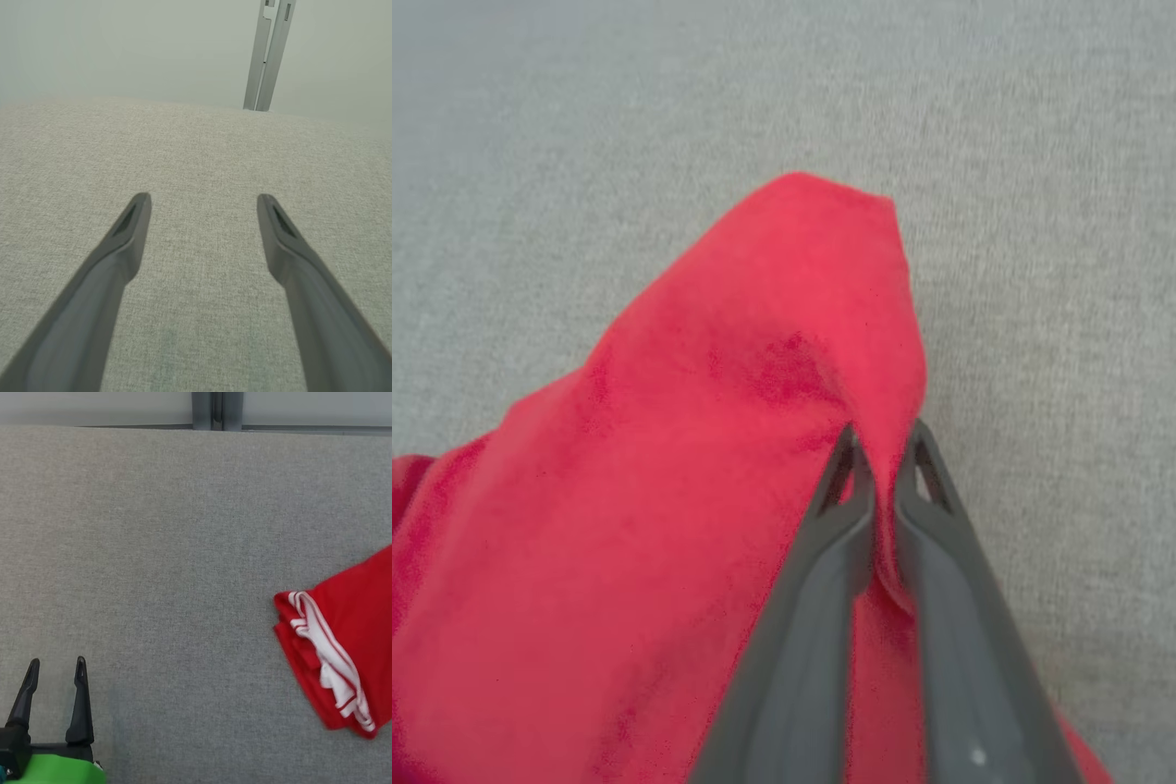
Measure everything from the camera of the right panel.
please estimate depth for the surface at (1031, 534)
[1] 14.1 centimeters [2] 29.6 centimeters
[1]
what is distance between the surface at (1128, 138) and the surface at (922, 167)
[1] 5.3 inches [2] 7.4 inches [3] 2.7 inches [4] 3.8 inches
[3]
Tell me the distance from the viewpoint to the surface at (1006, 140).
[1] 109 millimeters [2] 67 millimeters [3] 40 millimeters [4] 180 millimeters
[4]
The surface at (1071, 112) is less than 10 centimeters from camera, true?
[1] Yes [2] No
[2]
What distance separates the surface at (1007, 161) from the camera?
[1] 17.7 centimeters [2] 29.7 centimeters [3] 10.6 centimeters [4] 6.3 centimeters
[1]
